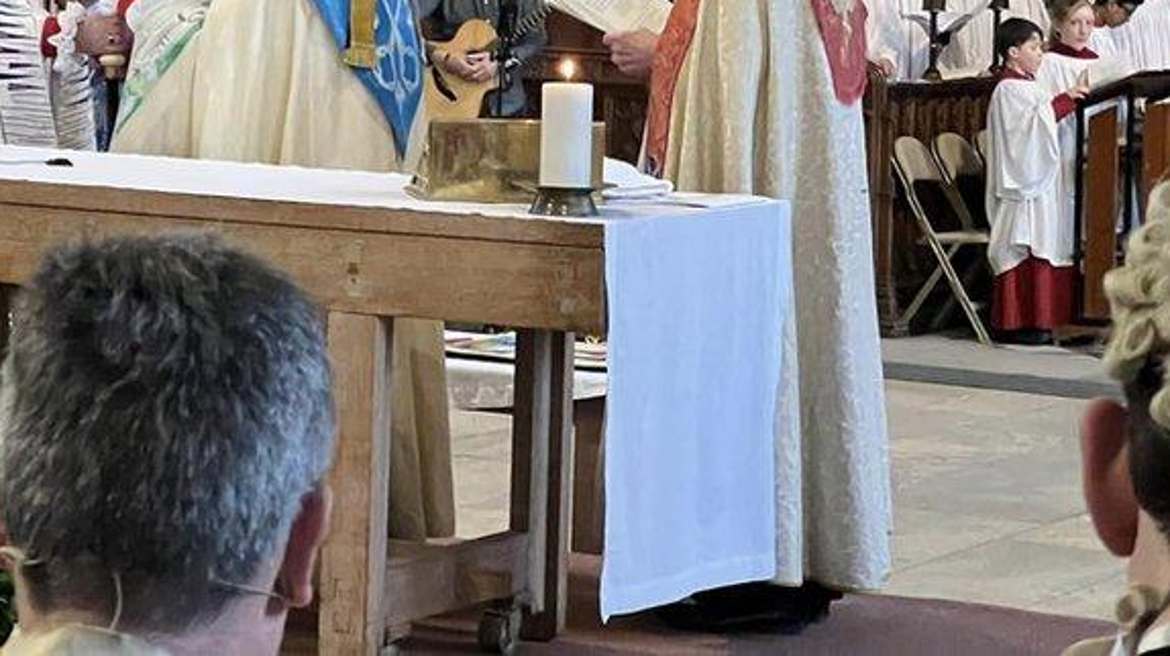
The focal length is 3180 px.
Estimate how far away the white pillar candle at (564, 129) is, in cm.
560.5
